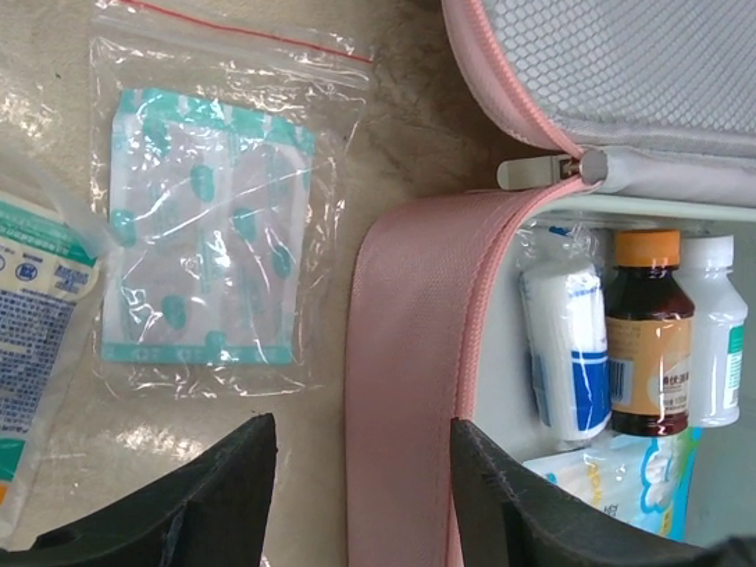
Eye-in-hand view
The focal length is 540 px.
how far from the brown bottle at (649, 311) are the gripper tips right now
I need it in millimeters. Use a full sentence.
The Euclidean distance from the gripper fingertips to the brown bottle at (649, 311) is 171 mm.
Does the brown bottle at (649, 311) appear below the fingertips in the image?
No.
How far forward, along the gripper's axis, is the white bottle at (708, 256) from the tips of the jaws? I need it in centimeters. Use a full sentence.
In the gripper's forward direction, the gap from the tips to the white bottle at (708, 256) measures 13.2 cm.
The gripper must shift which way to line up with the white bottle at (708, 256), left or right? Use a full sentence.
The lateral correction needed for the white bottle at (708, 256) is to the right.
